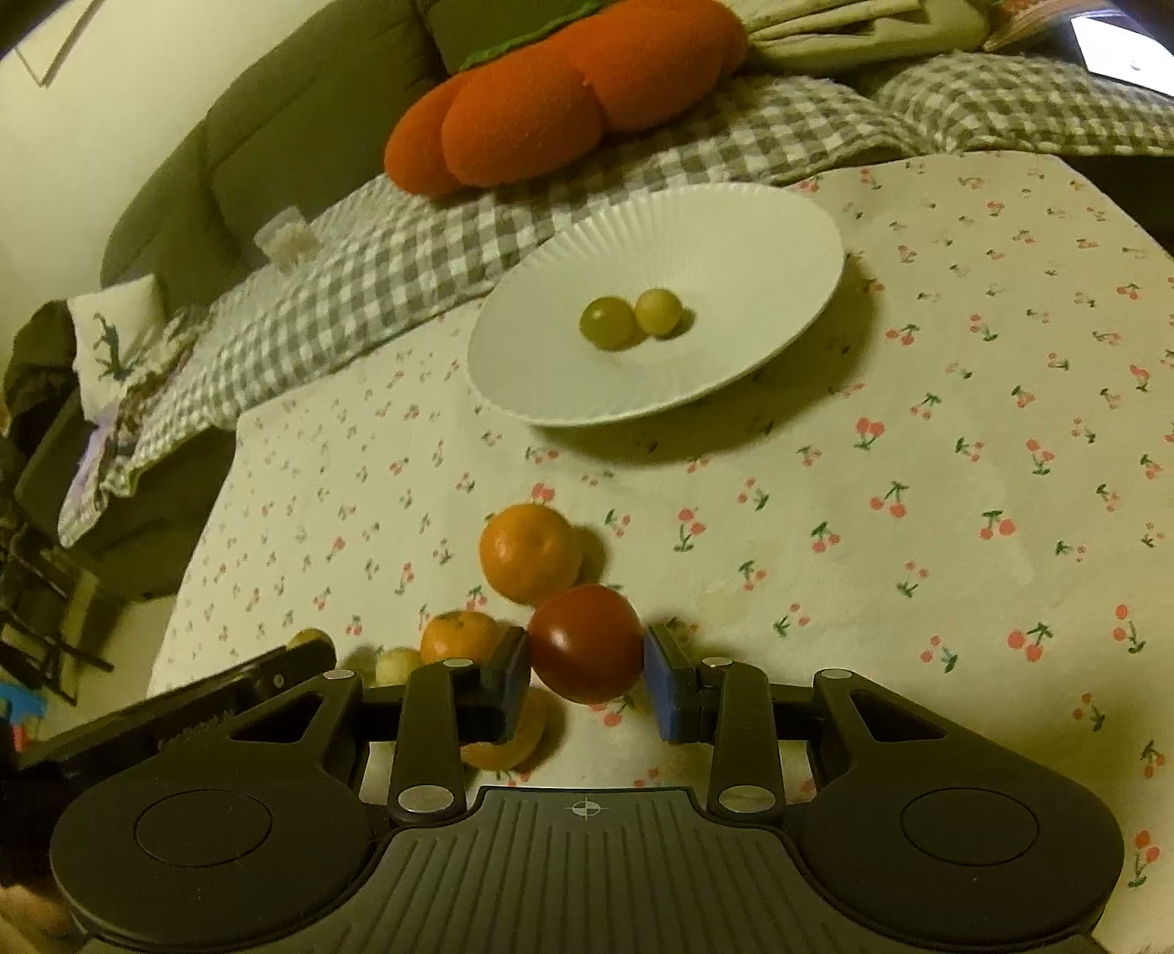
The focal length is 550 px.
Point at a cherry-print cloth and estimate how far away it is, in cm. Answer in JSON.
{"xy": [935, 501], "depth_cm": 17.6}
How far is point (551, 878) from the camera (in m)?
0.045
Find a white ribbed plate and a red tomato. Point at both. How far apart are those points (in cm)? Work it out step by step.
White ribbed plate: at (748, 256), depth ≈ 28.1 cm
Red tomato: at (585, 634), depth ≈ 13.6 cm
Offset across the image ≈ 19.8 cm
Depth offset = 28.1 - 13.6 = 14.5 cm
Total distance = √(offset across the image² + depth offset²) = √(19.8² + 14.5²) = 24.5 cm
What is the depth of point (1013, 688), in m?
0.129
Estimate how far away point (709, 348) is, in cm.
26.7
